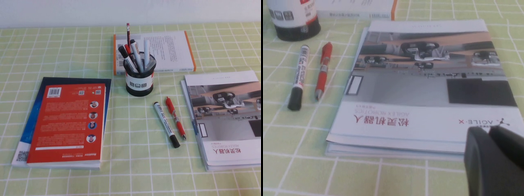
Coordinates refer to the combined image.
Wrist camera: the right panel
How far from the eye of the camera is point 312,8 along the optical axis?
0.440 metres

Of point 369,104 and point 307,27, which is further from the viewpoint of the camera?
point 307,27

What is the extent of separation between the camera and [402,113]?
0.297 m

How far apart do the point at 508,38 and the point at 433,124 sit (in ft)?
0.862

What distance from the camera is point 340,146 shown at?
270 millimetres

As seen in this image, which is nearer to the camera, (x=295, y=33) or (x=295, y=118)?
(x=295, y=118)

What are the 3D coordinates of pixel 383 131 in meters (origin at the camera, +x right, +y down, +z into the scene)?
(-0.007, 0.035, 0.277)

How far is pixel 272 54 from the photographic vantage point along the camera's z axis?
1.371ft

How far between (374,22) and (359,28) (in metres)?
0.031

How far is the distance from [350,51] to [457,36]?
0.184m

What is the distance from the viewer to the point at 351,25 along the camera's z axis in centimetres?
48.4

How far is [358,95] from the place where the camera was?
318 mm

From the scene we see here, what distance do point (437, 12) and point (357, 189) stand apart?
1.349 ft

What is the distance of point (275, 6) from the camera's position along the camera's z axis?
1.344ft

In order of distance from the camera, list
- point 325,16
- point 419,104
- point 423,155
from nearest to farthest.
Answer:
point 423,155, point 419,104, point 325,16

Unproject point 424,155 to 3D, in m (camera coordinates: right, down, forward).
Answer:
(0.036, 0.058, 0.261)

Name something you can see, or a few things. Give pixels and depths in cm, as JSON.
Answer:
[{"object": "robot manual", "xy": [426, 85], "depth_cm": 33.1}, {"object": "holder", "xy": [293, 20], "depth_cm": 42.6}]

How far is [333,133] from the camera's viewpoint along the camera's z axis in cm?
27.6
